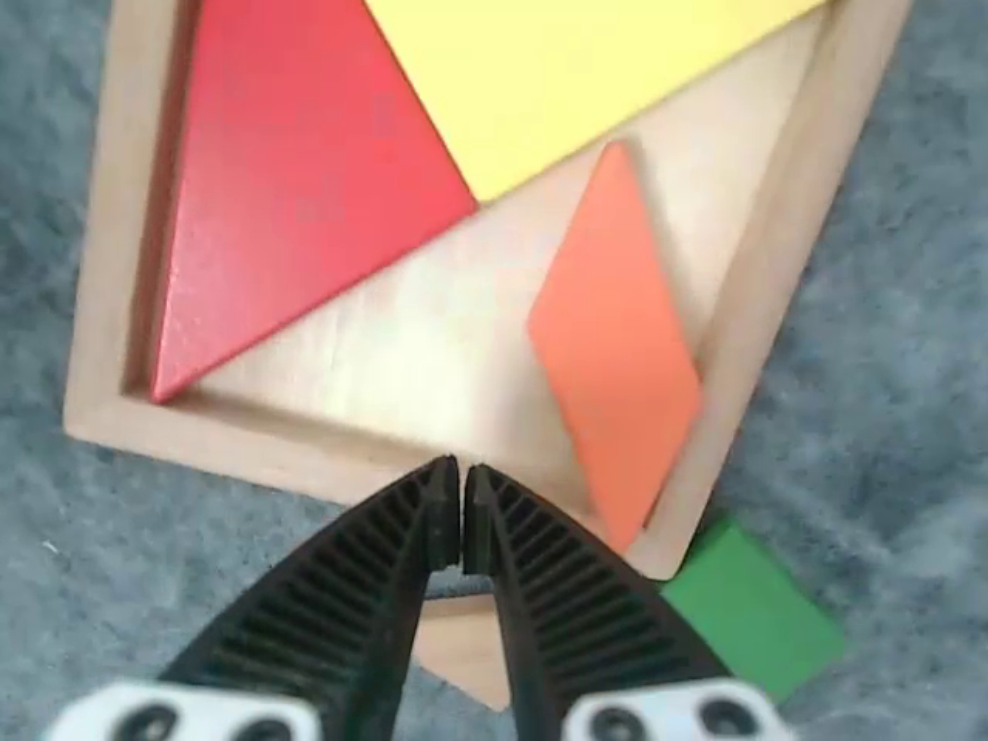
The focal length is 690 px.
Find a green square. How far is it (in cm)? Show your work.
Position in the image: (752, 607)
Opposite edges: (692, 549), (812, 676)
Apparent span = sqrt((812 - 692)^2 + (676 - 549)^2) = 175 px
Actual span ≈ 3.7 cm
Depth = focal length * actual span / apparent span = 690 * 3.7 / 175 = 14.6 cm
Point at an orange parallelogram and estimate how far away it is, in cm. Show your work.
Position in the image: (618, 348)
Opposite edges: (545, 369), (683, 329)
Apparent span = sqrt((683 - 545)^2 + (369 - 329)^2) = 144 px
Actual span ≈ 2.6 cm
Depth = focal length * actual span / apparent span = 690 * 2.6 / 144 = 12.5 cm
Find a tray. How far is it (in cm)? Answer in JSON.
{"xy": [125, 419], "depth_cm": 12.6}
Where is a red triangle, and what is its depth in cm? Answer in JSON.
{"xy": [295, 172], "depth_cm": 11.8}
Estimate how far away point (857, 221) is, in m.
0.130
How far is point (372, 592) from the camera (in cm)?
9.1
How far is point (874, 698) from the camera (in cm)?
15.8
